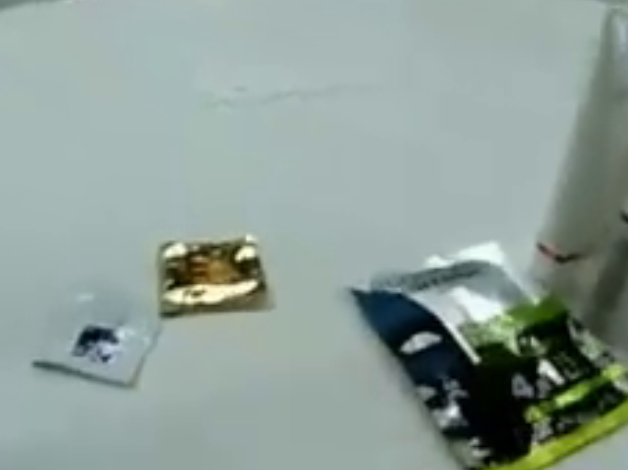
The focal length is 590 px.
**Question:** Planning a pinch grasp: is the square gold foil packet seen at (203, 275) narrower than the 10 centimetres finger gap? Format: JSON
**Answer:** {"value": true}

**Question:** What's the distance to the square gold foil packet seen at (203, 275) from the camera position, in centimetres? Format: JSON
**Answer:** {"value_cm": 34.7}

